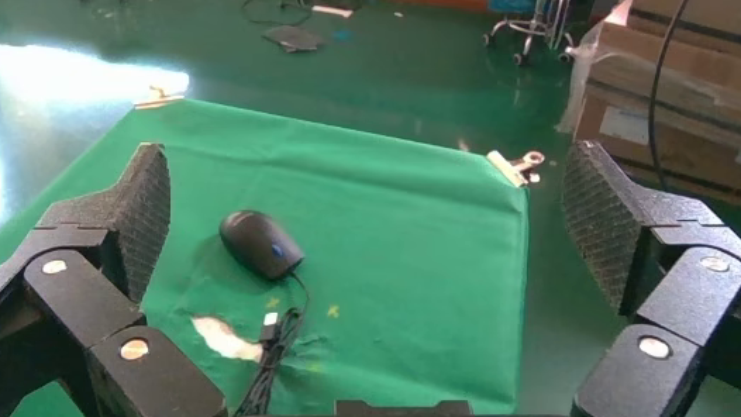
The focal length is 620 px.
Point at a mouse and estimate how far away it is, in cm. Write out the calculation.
Position in the image: (261, 243)
Edges: (230, 215), (289, 273)
Span in the image = √((289 − 230)² + (273 − 215)²) = 83 px
Actual span ≈ 9.5 cm
Distance from the camera = focal length × actual span / span in the image = 620 × 9.5 / 83 = 71.0 cm
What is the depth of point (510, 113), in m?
2.689
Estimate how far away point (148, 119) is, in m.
0.896
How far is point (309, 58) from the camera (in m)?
3.036
